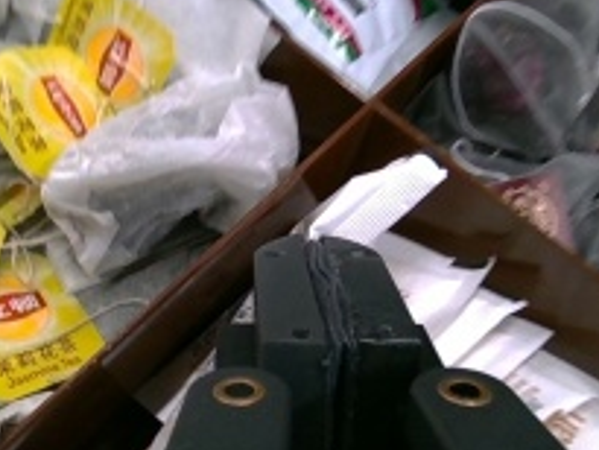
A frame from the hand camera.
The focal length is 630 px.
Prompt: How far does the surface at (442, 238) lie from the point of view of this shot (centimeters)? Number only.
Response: 14.7

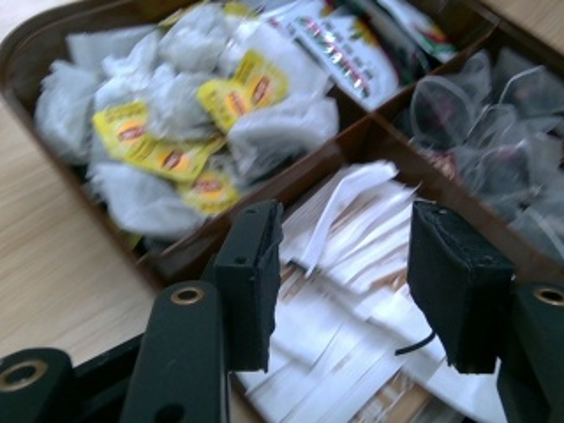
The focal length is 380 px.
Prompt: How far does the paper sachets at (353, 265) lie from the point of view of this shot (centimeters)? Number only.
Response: 15.4

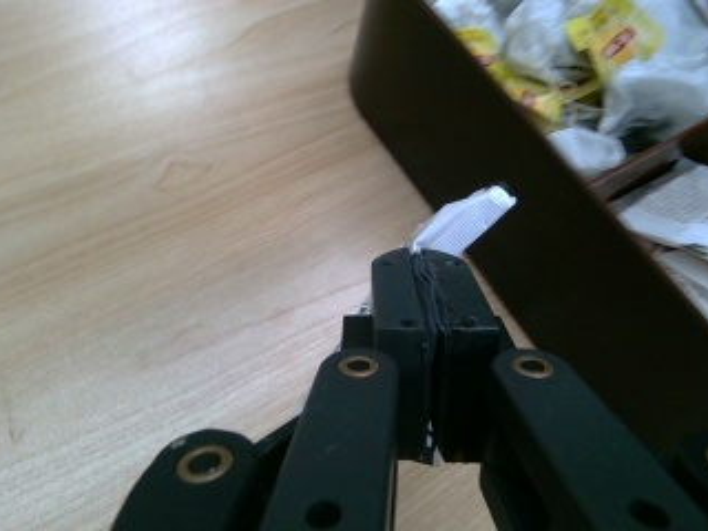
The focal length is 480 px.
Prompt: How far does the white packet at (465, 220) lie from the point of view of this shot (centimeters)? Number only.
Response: 10.9

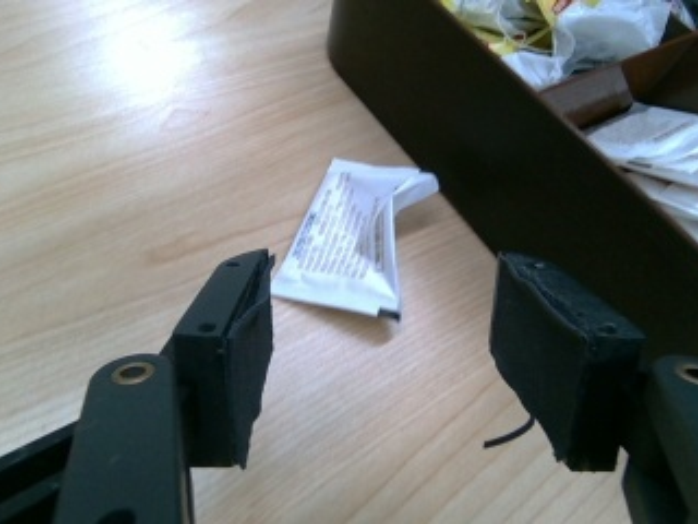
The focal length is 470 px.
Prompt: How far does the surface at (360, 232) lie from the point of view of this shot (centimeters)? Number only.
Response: 17.3

